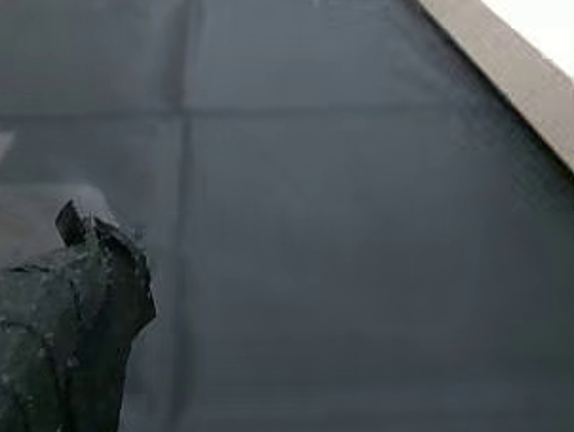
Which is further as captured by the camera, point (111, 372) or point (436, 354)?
point (436, 354)

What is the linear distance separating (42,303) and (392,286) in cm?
18.2

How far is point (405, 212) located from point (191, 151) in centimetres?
9.9

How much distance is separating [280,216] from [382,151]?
6.7 centimetres

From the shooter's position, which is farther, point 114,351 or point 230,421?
point 230,421

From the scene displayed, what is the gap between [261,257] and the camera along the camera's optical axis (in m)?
0.265

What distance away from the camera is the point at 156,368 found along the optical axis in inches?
8.65

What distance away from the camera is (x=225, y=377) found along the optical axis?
0.216 m

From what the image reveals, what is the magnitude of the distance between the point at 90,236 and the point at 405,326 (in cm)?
15.3

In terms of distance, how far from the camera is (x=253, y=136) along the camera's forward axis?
34.6 centimetres

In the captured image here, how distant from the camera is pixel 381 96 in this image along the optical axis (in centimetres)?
38.2

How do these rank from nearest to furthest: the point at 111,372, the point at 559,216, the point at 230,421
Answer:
1. the point at 111,372
2. the point at 230,421
3. the point at 559,216

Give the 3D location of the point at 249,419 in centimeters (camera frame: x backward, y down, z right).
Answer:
(-20.3, 5.2, -0.9)

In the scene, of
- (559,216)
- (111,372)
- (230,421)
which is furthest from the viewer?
(559,216)

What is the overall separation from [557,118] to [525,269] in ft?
0.305

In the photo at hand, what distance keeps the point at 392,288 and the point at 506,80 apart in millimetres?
170

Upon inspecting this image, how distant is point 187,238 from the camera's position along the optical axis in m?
0.275

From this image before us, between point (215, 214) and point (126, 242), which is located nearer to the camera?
point (126, 242)

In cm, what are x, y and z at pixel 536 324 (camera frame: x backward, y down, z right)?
(-23.3, 3.3, 7.6)

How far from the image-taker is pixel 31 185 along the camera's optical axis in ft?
1.007

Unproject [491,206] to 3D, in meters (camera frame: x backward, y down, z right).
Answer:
(-0.291, -0.004, 0.078)

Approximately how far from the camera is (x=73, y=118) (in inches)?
14.25

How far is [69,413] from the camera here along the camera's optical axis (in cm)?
7.9
